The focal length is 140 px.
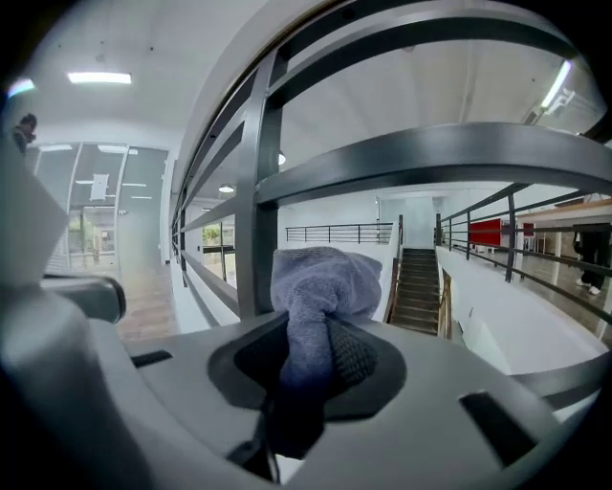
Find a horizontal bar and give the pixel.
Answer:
(431, 154)

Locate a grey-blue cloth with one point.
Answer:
(320, 278)

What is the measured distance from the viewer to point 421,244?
583.4 cm

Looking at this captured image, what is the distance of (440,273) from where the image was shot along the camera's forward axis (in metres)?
3.486

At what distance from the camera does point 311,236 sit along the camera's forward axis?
26.533ft

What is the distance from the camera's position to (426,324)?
2687mm

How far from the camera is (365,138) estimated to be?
4.010 m

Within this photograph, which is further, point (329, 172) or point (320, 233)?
point (320, 233)

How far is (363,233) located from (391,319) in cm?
396.7

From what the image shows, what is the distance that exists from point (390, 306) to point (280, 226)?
24.045 feet

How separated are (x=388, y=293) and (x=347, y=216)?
450.2cm

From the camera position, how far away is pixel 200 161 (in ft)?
1.961

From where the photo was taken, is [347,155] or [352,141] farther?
[352,141]

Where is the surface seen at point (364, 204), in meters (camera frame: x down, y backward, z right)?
(-1.811, -6.432, 2.724)

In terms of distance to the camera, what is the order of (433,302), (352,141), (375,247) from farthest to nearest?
(375,247), (352,141), (433,302)

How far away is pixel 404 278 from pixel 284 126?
232.12 inches

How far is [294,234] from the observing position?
888.6 centimetres

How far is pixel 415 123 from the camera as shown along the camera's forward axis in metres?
2.891

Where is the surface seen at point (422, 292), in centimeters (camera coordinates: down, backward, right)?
(141.6, -339.3, 329.6)
